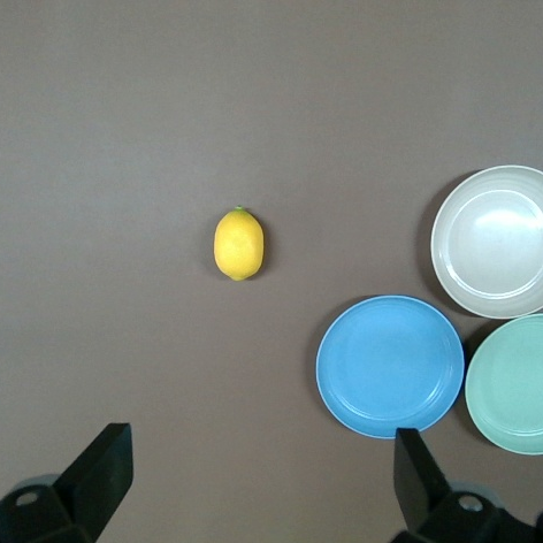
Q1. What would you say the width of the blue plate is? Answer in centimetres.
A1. about 20.0 cm

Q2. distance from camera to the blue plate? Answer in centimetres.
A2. about 61.3 cm

